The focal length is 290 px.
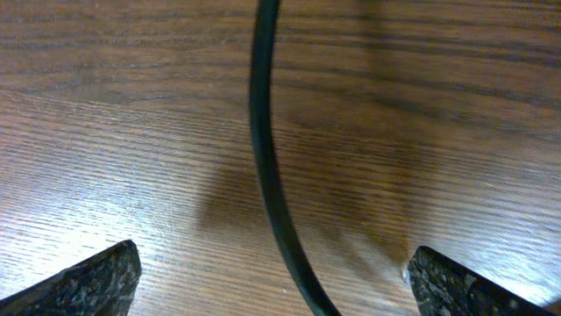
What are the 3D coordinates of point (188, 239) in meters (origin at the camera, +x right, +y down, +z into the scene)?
(-0.037, 0.032, 0.113)

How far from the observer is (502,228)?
96 millimetres

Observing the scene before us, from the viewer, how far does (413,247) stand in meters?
0.10

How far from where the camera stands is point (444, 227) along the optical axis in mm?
99

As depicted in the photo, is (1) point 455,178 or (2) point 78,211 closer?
(1) point 455,178

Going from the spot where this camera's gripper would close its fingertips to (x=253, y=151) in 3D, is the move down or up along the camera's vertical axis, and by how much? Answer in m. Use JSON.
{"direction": "up", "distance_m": 0.036}

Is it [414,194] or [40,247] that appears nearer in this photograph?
[414,194]

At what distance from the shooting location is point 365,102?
0.316 feet

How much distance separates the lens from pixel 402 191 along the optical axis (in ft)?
0.32

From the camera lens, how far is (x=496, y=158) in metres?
0.09

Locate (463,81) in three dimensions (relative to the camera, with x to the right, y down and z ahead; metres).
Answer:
(0.059, -0.025, 0.091)

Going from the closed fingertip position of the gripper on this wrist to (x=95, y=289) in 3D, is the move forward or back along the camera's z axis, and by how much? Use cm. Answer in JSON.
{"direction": "back", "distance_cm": 2.4}

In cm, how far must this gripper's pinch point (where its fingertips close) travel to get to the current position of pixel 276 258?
1.5

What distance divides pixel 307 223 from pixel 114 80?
9.1 cm

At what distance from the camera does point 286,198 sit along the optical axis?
105mm

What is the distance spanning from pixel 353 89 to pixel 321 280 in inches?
2.81

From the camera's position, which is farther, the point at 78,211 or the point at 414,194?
the point at 78,211

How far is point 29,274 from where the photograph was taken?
5.01 inches

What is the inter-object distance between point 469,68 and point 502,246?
0.201ft

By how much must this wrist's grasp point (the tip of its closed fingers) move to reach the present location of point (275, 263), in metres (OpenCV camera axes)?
(-0.001, 0.007, 0.014)

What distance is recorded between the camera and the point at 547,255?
0.10 m

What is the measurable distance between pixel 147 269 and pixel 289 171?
2.90 inches

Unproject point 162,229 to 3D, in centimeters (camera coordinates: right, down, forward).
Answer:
(-4.8, 2.9, 11.4)

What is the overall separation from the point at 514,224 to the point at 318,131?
0.241 ft

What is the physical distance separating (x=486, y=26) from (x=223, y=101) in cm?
8.9
